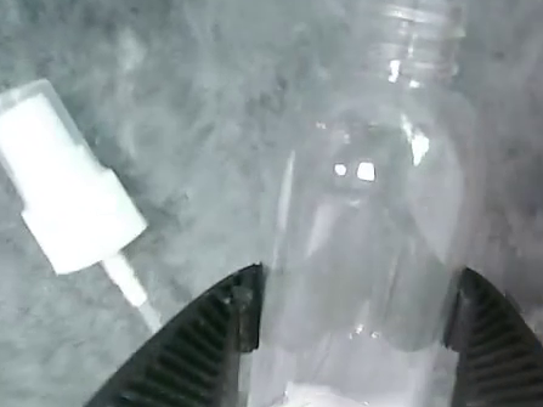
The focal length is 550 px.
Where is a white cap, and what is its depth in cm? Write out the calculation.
Location: (80, 215)
Opposite edges: (6, 91), (108, 258)
Span in pixels = sqrt((108 - 6)^2 + (258 - 91)^2) = 196 px
Physical span ≈ 5.0 cm
Distance = focal length * physical span / span in pixels = 550 * 5.0 / 196 = 14.0 cm
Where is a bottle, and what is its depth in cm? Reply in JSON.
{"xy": [383, 181], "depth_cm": 13.4}
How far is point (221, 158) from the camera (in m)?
0.15
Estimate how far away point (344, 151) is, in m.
0.14
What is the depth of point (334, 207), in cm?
13.7
